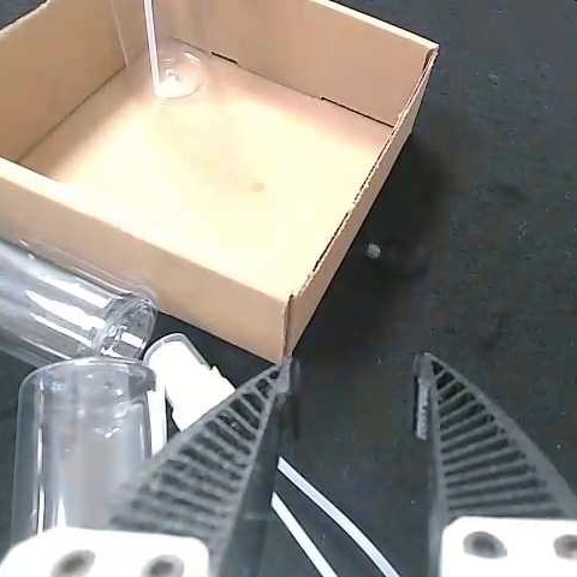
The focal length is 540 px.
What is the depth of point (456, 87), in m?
0.334
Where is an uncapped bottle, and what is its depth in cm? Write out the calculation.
Position in the image: (40, 308)
Edge pixels: (26, 362), (64, 269)
Size in pixels = sqrt((64 - 26)^2 + (362 - 269)^2) = 100 px
True size ≈ 3.9 cm
Depth = focal length * true size / size in pixels = 540 * 3.9 / 100 = 21.1 cm
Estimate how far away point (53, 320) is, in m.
0.208
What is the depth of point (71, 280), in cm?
21.6
